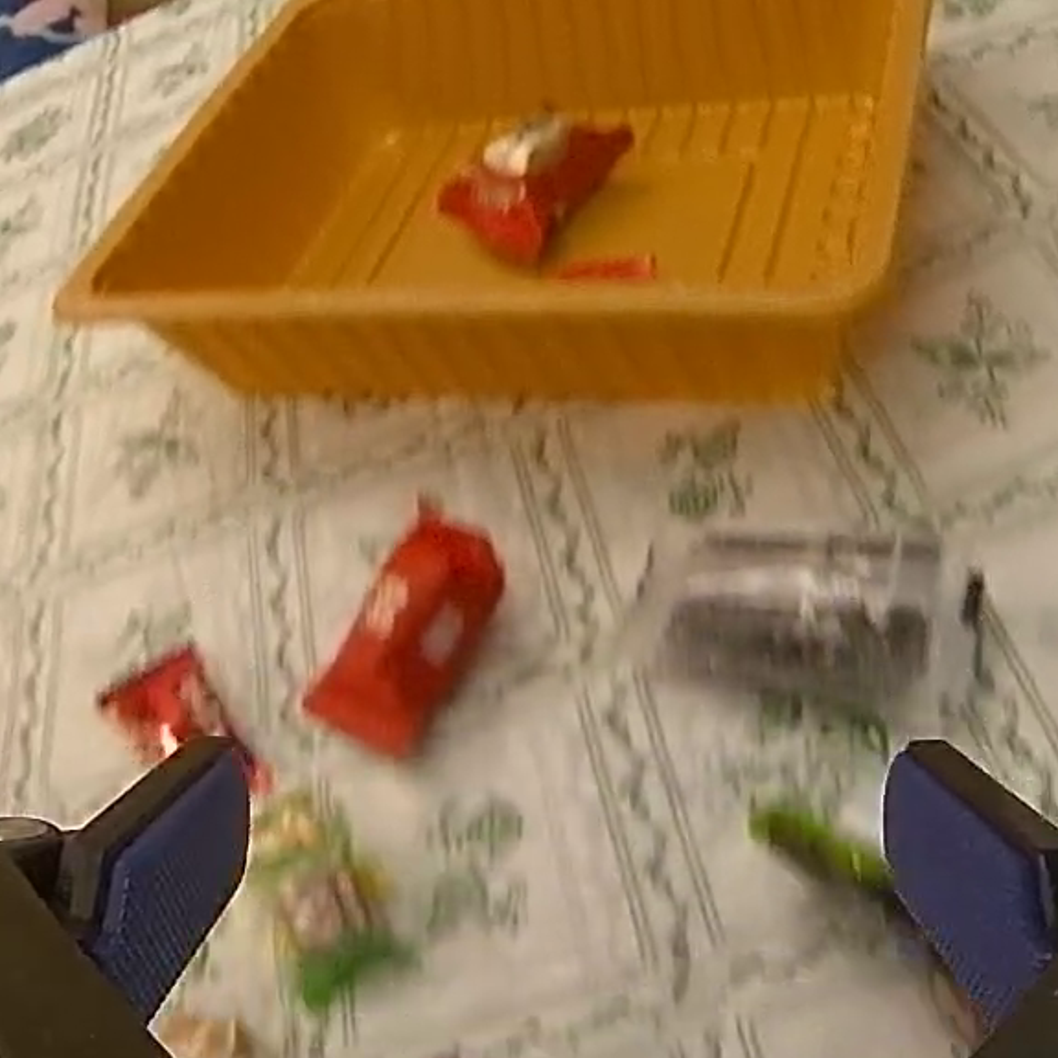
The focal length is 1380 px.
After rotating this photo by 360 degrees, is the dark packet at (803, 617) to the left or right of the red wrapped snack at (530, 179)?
right
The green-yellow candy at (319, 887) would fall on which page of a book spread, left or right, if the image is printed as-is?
left
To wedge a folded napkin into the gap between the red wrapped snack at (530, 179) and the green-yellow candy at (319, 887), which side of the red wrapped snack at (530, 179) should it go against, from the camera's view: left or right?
left
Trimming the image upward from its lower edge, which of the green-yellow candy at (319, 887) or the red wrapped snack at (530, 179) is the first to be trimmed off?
the green-yellow candy
